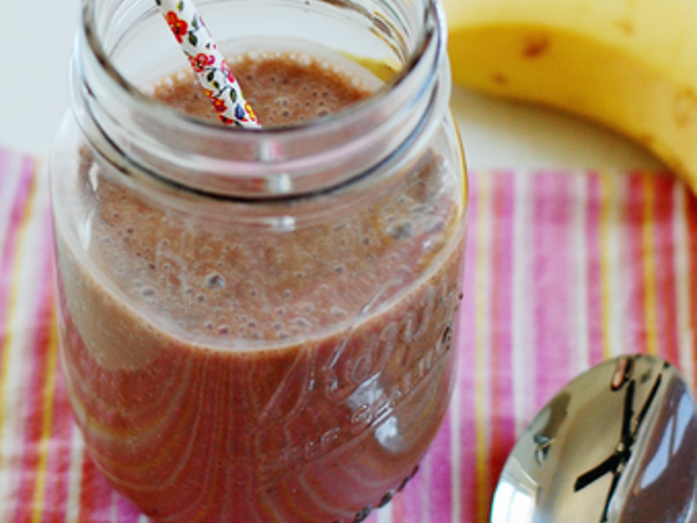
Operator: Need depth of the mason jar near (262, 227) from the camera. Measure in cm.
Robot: 44.0 cm
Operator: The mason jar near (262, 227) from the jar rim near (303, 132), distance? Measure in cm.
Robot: 2.7 cm
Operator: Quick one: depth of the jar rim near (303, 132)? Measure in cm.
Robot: 42.2 cm
